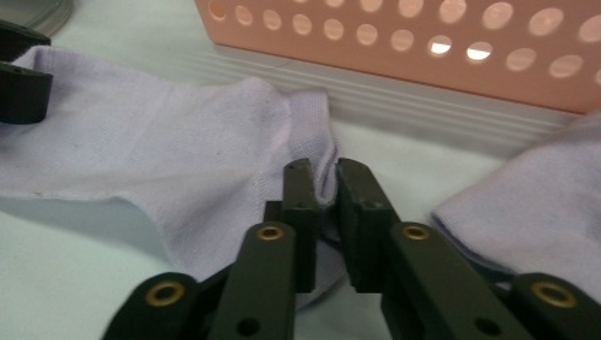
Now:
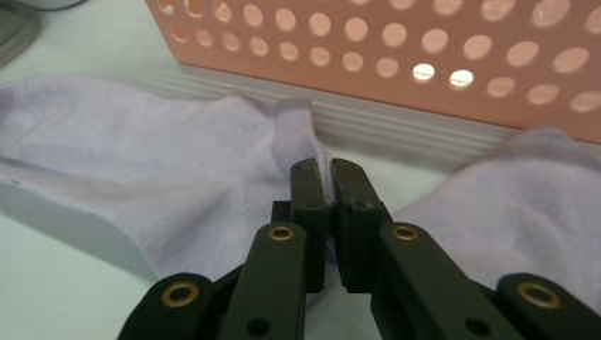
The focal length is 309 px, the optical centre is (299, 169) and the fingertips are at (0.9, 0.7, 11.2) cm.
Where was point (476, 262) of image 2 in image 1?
[547, 250]
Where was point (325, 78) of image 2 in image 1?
[354, 57]
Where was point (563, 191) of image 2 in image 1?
out of view
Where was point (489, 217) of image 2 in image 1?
[556, 203]
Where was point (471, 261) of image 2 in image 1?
[540, 248]
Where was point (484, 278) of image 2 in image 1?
[558, 265]
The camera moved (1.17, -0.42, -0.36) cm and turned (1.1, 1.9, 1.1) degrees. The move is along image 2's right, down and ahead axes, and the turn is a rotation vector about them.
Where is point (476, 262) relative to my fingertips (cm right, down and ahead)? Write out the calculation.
Match in image 1: (547, 250)
Lens distortion: small
Without the rotation = (547, 250) rotated by (-1.1, -1.9, -1.1) degrees = (533, 250)
Shift in x = 533 - 476 = 57 px
Pixels from centre = 533 - 299 = 234 px
Depth = (focal length * move right - pixels from centre * move ahead) / shift = (309 * 1.17 - 234 * (-0.36)) / 57 = (361.53 - (-84.24)) / 57 = 445.77 / 57 = 7.8 cm
Right of the camera = (x - centre x) * depth / focal length = (476 - 299) * 7.8 / 309 = 4.5 cm
Down from the camera = (y - centre y) * depth / focal length = (262 - 169) * 7.8 / 309 = 2.3 cm
From the fingertips = (right, down, depth) - fingertips = (4.5, 2.3, 7.8) - (0.9, 0.7, 11.2) = (3.6, 1.6, -3.4) cm
Is that point where the fingertips would close? maybe
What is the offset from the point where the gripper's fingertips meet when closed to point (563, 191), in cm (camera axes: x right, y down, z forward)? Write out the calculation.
Match in image 1: out of view, so can't triangulate
Estimated depth ~ 8.7 cm
Right of the camera = (x - centre x) * depth / focal length = (563 - 299) * 8.7 / 309 = 7.4 cm
Down from the camera = (y - centre y) * depth / focal length = (191 - 169) * 8.7 / 309 = 0.6 cm
From the fingertips = (right, down, depth) - fingertips = (7.4, 0.6, 8.7) - (0.9, 0.7, 11.2) = (6.5, -0.1, -2.5) cm
Is that point where the fingertips would close? no
